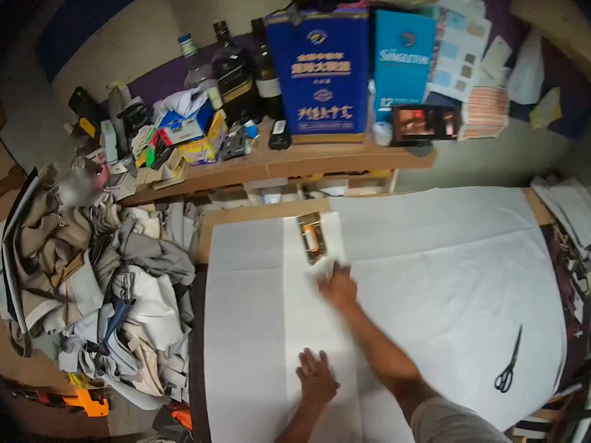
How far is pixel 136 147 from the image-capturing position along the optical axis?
44.4 centimetres

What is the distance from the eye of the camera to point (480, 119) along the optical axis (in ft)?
1.708

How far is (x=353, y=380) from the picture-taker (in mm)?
496

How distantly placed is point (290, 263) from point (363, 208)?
30.9 cm

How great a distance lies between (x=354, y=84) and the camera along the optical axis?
1.150 ft

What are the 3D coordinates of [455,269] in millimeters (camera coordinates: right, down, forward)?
(522, 155, 594)

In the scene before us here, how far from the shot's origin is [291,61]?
321mm

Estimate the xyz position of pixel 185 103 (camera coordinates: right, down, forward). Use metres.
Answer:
(-0.229, -0.244, 0.383)

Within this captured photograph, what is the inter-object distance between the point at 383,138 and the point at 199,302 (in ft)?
2.422

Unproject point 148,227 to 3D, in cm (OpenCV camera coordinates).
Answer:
(-44.7, 1.5, 58.6)

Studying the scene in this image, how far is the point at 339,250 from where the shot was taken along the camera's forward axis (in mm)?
703

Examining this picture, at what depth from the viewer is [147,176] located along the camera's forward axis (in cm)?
44.1

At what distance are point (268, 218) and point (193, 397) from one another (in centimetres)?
70.7

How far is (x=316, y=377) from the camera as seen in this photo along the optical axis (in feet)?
1.580

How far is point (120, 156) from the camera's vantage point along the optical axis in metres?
0.477

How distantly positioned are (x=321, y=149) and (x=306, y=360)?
54.6 cm

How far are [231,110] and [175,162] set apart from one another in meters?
0.233
